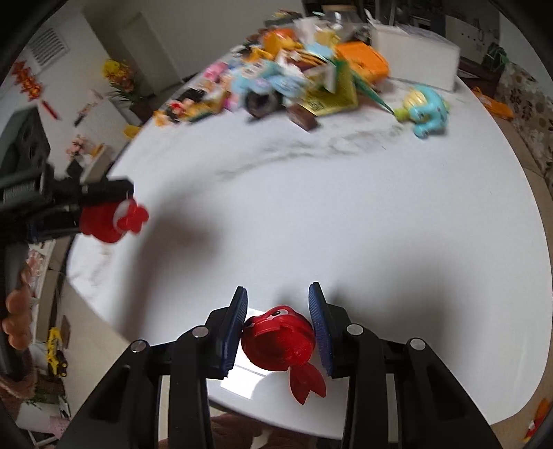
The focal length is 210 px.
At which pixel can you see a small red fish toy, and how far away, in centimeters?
(280,345), 9.6 centimeters

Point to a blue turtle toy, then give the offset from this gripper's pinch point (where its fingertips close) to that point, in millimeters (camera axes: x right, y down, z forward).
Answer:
[427, 107], offset (167, -187, 32)

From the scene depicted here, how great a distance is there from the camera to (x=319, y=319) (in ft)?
0.294

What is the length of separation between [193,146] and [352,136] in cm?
23.3

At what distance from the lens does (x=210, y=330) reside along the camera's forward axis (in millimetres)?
77

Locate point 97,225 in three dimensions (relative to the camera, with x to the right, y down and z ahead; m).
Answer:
(-0.134, -0.011, 0.114)

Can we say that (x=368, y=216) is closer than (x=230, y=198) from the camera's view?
Yes

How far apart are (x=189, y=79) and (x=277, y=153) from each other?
4.033 m

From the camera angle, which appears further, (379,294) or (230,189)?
(230,189)

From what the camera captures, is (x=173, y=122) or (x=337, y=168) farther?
(x=173, y=122)

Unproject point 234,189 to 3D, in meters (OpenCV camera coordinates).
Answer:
(-0.048, -0.054, 0.223)

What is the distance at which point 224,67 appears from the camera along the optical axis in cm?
39.0

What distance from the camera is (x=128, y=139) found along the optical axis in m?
1.974

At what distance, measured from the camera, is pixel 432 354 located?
0.055 metres

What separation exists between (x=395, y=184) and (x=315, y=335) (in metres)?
0.160

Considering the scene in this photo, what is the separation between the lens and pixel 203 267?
19.1 cm

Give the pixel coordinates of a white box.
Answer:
(415, 52)

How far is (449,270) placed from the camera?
13.3 cm

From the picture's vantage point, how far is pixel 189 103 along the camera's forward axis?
0.327 metres

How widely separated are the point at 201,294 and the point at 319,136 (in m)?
0.215
